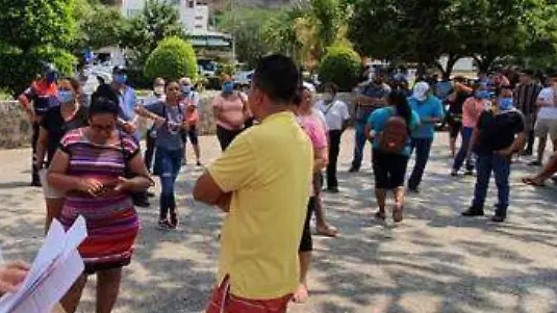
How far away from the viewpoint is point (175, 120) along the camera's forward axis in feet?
23.4

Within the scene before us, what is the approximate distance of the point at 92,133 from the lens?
3.46 metres

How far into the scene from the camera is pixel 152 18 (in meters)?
38.5

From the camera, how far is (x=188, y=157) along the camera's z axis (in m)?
11.4

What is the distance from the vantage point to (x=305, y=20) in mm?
34946

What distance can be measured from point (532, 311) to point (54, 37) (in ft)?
45.1

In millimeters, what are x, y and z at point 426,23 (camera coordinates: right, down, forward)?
(5575, -5276, 25654)

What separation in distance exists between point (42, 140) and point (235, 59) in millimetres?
52831

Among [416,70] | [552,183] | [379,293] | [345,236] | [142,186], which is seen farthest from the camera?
[416,70]

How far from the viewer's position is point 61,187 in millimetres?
3343

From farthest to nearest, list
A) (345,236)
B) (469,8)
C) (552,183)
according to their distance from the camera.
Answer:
(469,8) > (552,183) > (345,236)

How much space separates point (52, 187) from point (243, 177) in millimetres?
1506

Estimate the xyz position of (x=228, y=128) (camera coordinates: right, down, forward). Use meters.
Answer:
(-0.64, -0.35, 7.50)

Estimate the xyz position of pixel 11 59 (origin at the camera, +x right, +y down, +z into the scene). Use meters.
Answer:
(-7.04, -2.59, 14.98)

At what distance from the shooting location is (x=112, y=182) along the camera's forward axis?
3.41 meters

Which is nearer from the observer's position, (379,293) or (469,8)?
(379,293)

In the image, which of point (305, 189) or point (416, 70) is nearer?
point (305, 189)

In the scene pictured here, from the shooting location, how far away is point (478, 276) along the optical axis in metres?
5.92

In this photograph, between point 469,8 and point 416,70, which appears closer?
point 469,8

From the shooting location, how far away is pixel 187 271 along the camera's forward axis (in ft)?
17.4

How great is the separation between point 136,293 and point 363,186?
211 inches

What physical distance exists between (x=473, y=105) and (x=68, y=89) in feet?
21.9

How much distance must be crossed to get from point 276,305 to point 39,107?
6.31 meters
